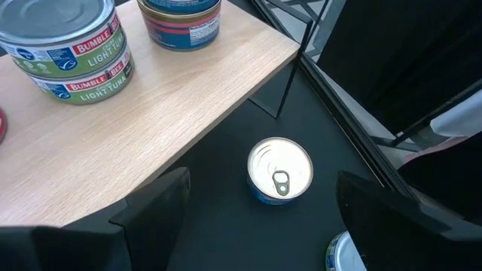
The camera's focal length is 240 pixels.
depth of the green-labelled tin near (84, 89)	0.195 meters
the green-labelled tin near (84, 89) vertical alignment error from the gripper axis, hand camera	up: 0.023 meters
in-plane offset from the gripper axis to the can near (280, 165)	right: 0.039 meters, down: 0.090 meters
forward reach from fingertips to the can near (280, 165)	0.187 meters
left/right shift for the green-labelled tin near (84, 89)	left: 0.138 meters
